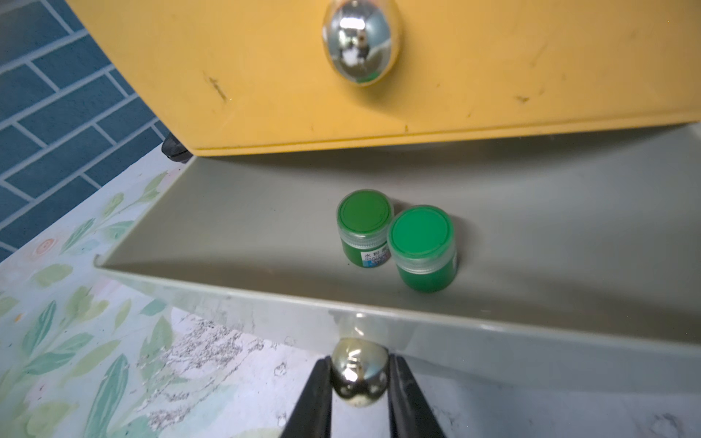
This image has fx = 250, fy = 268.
Quick one: depth of the yellow drawer at pixel (x=493, y=76)? Estimated at 0.078 m.
Where along the depth axis is the bottom knob at pixel (x=359, y=373), counting from the camera? Looks like 0.082 m.
Is the spot at (x=95, y=24) more in the foreground than the spot at (x=230, y=386)? yes
Tell which is farther away: the spot at (x=487, y=118) or the spot at (x=571, y=404). It would be the spot at (x=571, y=404).
distance camera the spot at (x=94, y=337) About 0.204 m from the camera.
Camera distance of the spot at (x=385, y=368)? 0.085 m.
depth from camera for the spot at (x=202, y=333) 0.185 m.
